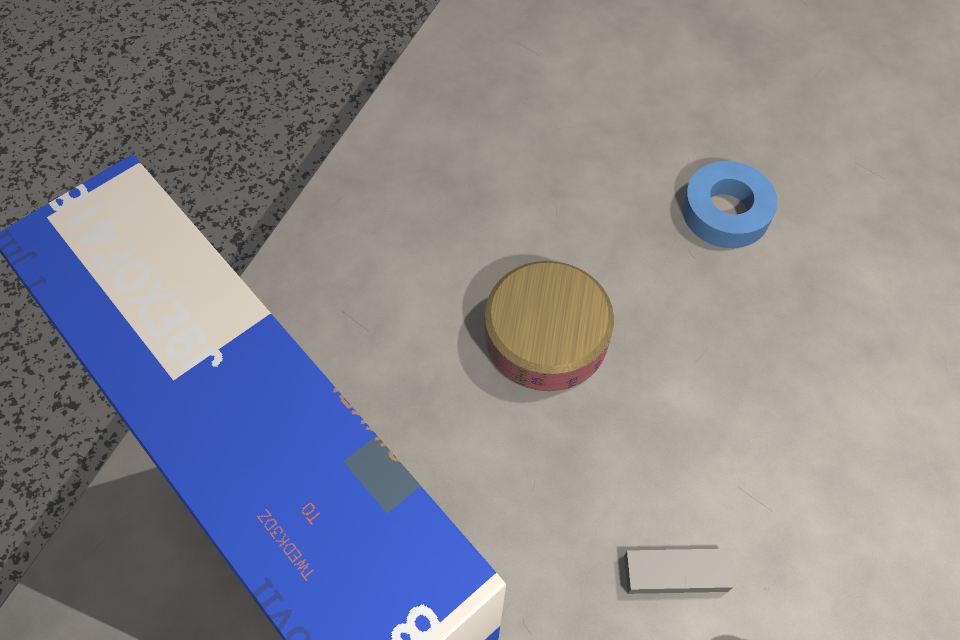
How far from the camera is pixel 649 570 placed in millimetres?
527

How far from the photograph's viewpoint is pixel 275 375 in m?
0.29

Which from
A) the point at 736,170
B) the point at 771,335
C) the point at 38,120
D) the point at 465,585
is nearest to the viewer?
the point at 465,585

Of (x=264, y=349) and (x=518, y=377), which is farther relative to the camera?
(x=518, y=377)

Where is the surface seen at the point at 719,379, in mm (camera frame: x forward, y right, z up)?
(600, 161, -40)

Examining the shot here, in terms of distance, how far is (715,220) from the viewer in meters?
0.64

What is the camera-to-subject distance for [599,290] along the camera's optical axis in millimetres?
592

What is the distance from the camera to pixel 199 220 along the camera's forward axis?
158.7cm

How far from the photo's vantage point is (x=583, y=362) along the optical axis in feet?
1.87

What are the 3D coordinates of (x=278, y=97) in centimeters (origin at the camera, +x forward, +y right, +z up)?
(172.6, -39.0, 43.0)

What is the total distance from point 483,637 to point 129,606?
12.11 inches

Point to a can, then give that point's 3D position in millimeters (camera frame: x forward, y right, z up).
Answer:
(548, 325), at (580, 44, -4)

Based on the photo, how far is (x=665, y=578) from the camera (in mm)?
525

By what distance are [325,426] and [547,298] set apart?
0.33 meters

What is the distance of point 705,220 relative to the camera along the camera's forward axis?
63.9 centimetres

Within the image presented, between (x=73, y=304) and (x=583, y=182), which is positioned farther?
(x=583, y=182)

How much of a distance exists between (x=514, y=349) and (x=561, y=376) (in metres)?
0.04

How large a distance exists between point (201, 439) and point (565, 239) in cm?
41.5
